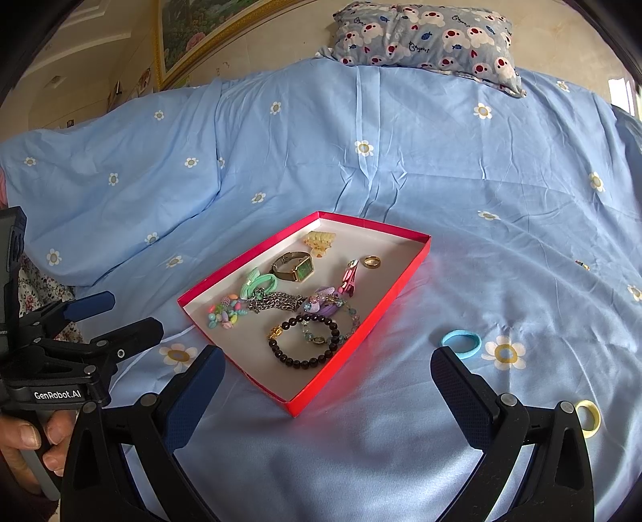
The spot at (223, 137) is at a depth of 75.0cm.
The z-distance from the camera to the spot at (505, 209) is 37.6cm.
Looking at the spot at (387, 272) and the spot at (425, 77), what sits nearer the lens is the spot at (387, 272).
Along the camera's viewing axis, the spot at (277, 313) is 27.6cm out.
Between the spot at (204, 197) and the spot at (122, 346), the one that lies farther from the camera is the spot at (204, 197).
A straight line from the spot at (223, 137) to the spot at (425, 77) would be 70.5cm long.
